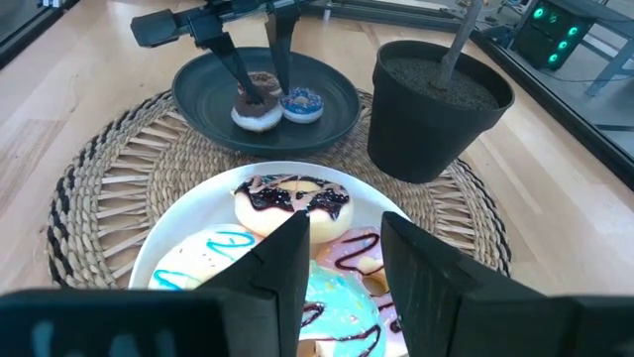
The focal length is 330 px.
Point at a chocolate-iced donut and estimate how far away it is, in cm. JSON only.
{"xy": [271, 194], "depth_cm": 19.7}
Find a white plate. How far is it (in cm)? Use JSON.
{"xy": [203, 208], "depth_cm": 23.8}
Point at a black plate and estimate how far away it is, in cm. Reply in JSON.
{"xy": [203, 85], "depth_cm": 34.4}
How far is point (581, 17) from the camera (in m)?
2.682
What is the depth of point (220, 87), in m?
0.355
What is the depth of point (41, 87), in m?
0.337
